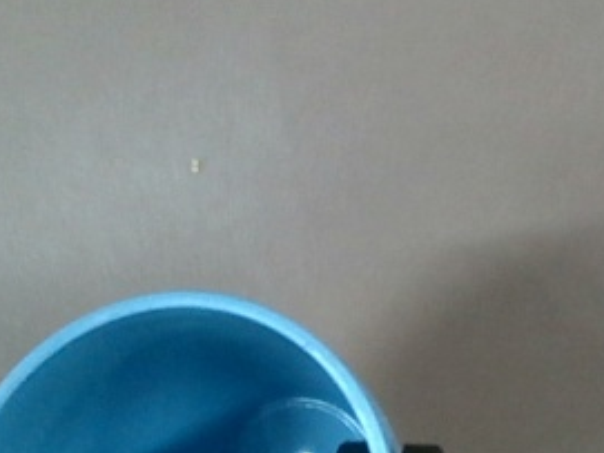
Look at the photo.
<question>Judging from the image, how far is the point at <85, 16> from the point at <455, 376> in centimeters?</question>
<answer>18.6 cm.</answer>
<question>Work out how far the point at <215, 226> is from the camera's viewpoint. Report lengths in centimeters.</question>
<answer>32.0 cm.</answer>
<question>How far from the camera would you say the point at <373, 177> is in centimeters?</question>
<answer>30.4 cm.</answer>
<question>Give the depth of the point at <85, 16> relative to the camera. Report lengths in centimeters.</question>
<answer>32.7 cm.</answer>
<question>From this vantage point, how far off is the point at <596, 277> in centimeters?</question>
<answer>28.6 cm.</answer>
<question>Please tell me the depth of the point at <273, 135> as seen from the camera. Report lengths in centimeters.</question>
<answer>31.2 cm.</answer>
